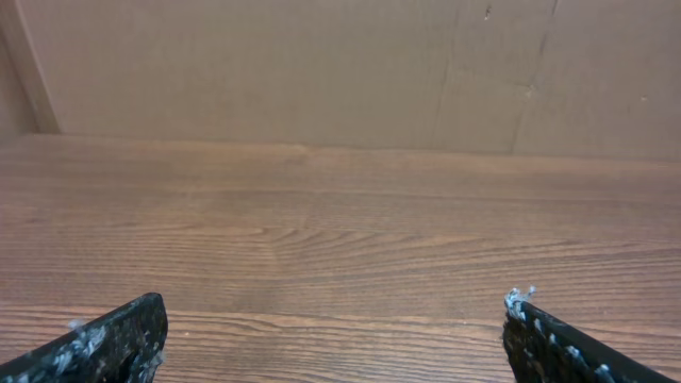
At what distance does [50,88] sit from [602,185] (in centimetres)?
92.0

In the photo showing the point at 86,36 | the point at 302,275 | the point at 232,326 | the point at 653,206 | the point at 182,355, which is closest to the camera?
the point at 182,355

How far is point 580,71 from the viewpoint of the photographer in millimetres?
556

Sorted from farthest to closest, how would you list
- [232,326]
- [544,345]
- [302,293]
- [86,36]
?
[86,36] → [302,293] → [232,326] → [544,345]

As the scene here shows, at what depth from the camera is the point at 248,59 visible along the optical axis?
555mm

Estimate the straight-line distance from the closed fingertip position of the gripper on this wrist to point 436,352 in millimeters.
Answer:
213

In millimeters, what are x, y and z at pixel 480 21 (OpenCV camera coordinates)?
(212, -260, 524)

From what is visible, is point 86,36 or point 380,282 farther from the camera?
point 86,36

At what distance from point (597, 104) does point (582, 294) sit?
1.330 feet

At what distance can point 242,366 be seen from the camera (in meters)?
0.26

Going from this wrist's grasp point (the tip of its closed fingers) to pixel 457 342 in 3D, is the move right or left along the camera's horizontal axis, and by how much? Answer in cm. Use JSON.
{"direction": "right", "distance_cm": 9.5}

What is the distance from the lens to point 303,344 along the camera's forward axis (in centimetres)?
27.3

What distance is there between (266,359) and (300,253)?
0.12 m

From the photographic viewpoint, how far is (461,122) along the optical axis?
1.968ft

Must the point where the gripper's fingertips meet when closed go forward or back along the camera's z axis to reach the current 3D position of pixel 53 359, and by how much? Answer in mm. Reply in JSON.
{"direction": "back", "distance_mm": 36}

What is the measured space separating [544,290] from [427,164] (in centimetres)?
28.1

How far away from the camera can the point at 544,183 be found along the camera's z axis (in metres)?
0.53

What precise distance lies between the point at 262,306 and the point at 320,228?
0.421ft

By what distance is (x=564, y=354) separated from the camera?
2.85 inches

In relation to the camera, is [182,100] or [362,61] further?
[182,100]

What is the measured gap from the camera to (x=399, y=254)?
0.37 meters

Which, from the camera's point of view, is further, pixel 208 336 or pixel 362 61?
pixel 362 61

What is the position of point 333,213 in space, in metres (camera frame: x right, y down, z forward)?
(-0.010, 0.026, 0.436)

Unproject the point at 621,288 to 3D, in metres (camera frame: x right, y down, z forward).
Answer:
(0.278, 0.096, 0.339)

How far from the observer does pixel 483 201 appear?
47.4cm

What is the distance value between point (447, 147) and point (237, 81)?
380mm

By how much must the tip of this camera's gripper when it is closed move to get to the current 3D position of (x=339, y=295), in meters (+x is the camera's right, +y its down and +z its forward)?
(0.000, 0.061, 0.223)
